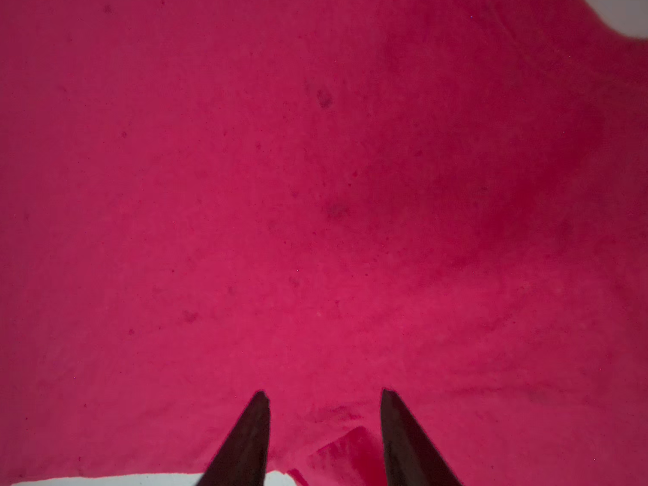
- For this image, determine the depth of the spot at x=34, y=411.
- around 30.5 cm
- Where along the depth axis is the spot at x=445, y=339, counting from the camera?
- around 16.1 cm
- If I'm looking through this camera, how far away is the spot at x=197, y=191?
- around 20.6 cm
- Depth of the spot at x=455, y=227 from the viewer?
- around 15.4 cm
